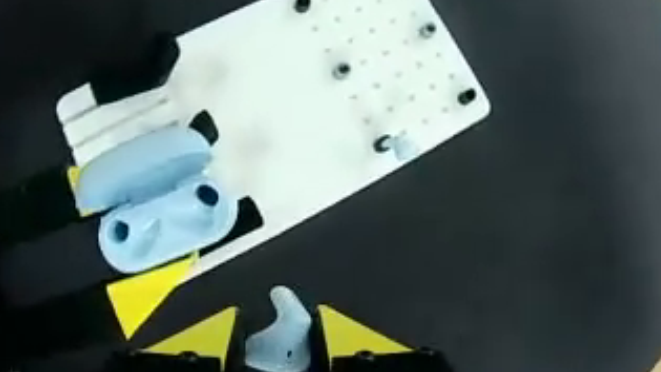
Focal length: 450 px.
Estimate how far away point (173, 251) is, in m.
0.148
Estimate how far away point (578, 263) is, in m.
0.318
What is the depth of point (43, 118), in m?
0.299
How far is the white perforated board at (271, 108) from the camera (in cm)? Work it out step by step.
Actual size ≈ 15.7 cm
Edge pixels: (225, 17), (322, 210)
Size in the image = √((322 − 225)² + (210 − 17)²) = 216 px
Depth = focal length × actual size ÷ size in the image = 450 × 15.7 ÷ 216 = 32.7 cm
